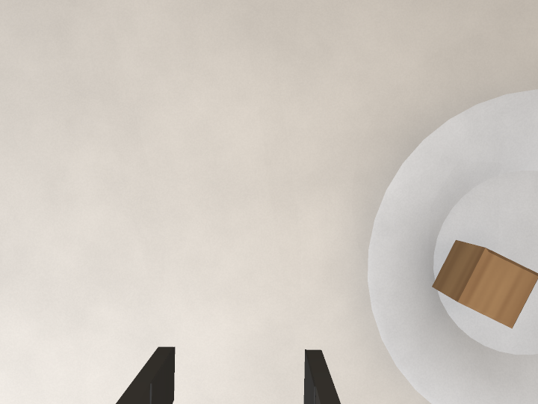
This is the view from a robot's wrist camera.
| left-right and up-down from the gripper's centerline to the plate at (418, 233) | right 7.8cm / up 5.6cm |
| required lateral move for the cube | right |
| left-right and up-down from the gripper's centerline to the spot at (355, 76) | right 5.2cm / up 12.8cm |
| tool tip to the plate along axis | 1.0cm |
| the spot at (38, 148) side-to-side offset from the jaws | left 9.6cm |
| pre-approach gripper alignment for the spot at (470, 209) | right 10.4cm / up 6.7cm |
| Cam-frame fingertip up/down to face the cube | up |
